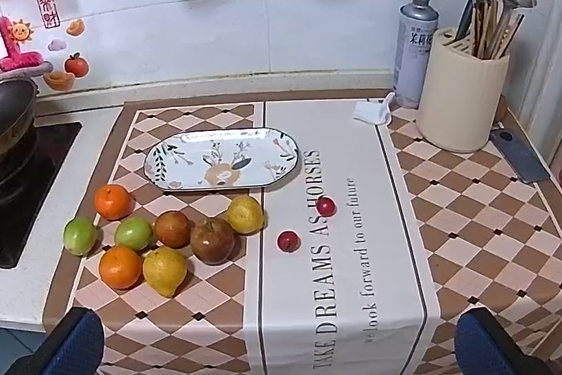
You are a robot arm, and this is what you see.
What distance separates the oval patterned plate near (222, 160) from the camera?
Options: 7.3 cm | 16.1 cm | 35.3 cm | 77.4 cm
77.4 cm
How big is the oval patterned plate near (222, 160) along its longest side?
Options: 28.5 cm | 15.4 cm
28.5 cm
